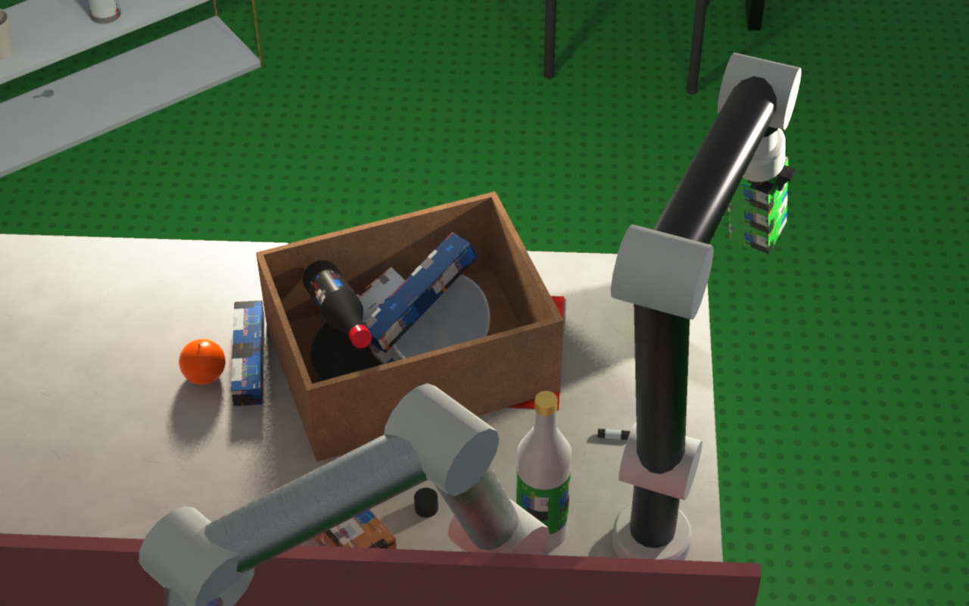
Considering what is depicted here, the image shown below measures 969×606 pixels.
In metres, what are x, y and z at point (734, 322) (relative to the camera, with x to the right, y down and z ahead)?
(0.574, 0.044, 3.812)

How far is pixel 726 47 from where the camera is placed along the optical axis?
176.81 inches

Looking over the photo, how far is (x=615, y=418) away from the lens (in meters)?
2.588

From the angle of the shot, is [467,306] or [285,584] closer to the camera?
[285,584]

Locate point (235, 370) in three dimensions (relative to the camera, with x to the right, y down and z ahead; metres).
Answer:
(-0.392, 0.105, 2.608)

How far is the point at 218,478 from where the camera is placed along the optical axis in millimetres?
2513

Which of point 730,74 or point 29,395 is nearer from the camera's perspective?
point 730,74

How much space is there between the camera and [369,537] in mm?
2345

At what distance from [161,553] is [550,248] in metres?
2.174

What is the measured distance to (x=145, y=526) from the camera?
8.053 ft

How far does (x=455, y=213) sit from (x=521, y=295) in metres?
0.171

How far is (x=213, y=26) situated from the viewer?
14.891ft

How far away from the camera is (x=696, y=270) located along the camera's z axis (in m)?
1.804

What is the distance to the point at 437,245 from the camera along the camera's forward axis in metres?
2.719

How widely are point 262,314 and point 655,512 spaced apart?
759 millimetres

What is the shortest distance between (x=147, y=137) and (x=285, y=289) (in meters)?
1.725

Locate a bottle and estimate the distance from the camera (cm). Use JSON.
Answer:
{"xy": [336, 301], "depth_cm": 251.3}
